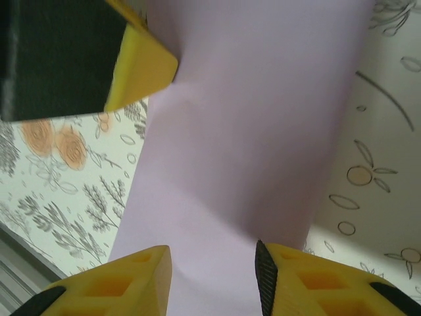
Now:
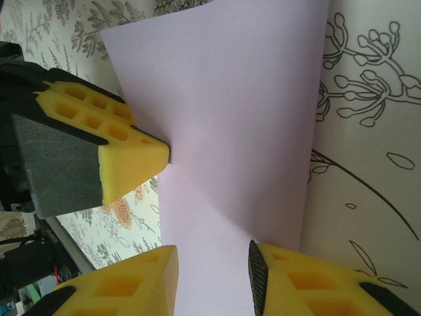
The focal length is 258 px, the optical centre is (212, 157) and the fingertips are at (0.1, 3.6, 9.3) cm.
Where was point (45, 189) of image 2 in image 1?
[32, 75]
